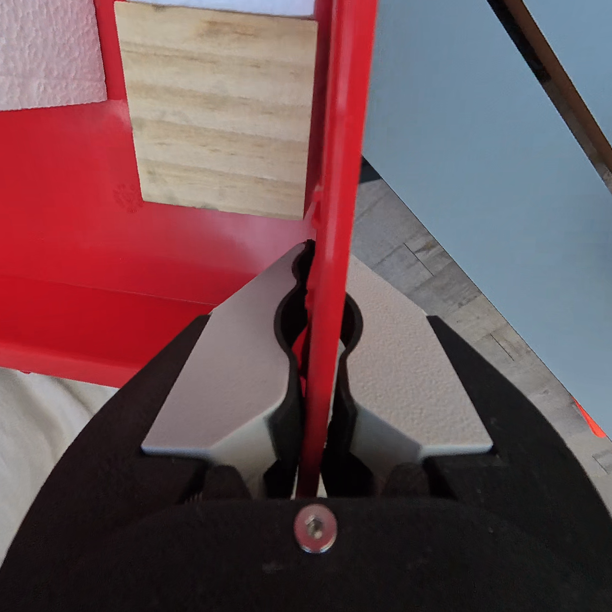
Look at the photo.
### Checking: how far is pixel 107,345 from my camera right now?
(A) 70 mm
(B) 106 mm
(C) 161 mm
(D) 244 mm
C

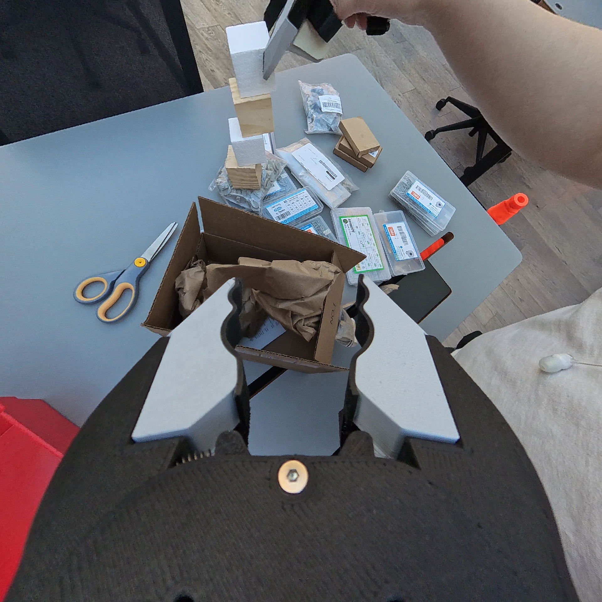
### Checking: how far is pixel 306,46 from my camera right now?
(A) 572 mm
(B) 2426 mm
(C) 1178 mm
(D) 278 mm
D

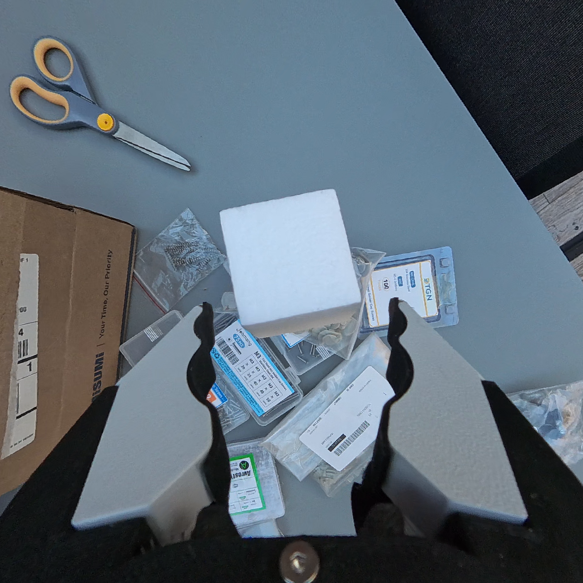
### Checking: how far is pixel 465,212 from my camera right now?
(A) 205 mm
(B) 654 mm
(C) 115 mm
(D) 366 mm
D

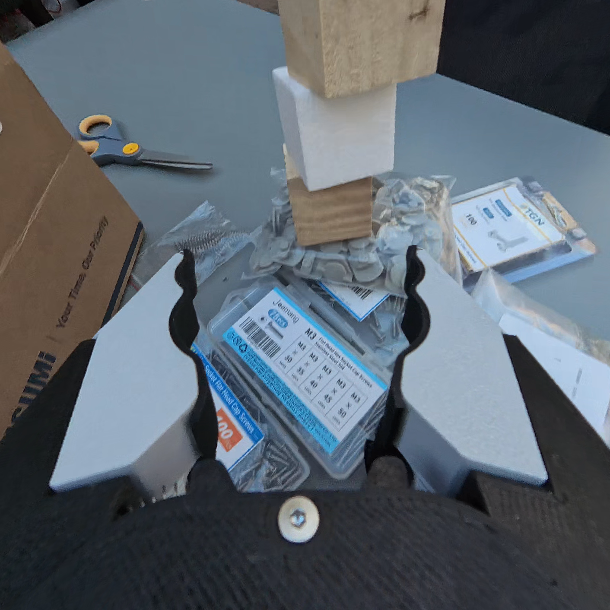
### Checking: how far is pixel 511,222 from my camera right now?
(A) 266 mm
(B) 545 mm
A

